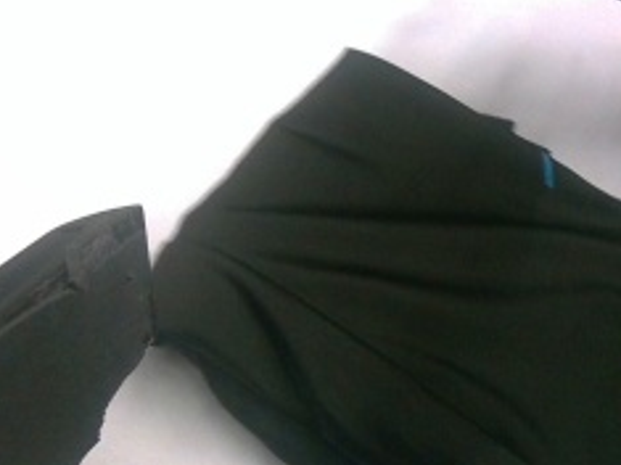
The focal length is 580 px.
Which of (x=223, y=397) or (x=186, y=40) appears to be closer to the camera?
(x=223, y=397)

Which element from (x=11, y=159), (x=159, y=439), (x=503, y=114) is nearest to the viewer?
(x=159, y=439)

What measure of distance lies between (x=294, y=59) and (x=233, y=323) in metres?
0.17

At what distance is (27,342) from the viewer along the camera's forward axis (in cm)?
6.6

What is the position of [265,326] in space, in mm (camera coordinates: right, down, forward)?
(-15, 33, 210)

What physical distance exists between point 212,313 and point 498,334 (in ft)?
0.37

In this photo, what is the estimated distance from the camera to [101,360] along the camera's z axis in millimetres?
77

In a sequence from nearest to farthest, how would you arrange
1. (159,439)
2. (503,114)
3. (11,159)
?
(159,439), (11,159), (503,114)

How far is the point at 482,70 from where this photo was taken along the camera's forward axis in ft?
1.10

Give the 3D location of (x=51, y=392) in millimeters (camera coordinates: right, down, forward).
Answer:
(-29, 18, 69)

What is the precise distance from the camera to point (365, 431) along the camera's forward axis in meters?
0.20

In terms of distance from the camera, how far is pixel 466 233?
0.25 m

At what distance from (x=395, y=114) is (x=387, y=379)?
145 millimetres

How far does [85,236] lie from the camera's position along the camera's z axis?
0.08 meters

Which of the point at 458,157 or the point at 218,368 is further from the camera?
the point at 458,157

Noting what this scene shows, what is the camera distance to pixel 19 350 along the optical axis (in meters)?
0.07

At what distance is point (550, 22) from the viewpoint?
37.7 centimetres

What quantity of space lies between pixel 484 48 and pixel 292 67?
0.13 metres

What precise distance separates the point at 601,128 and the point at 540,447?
7.93 inches

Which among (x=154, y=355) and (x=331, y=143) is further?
(x=331, y=143)

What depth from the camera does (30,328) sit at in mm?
66

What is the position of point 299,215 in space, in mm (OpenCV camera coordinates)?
(-4, -8, 247)

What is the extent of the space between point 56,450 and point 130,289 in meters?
0.02
